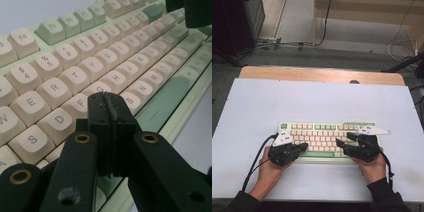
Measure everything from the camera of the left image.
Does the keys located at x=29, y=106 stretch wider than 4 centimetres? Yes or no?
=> no
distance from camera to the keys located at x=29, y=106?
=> The depth is 110 millimetres.
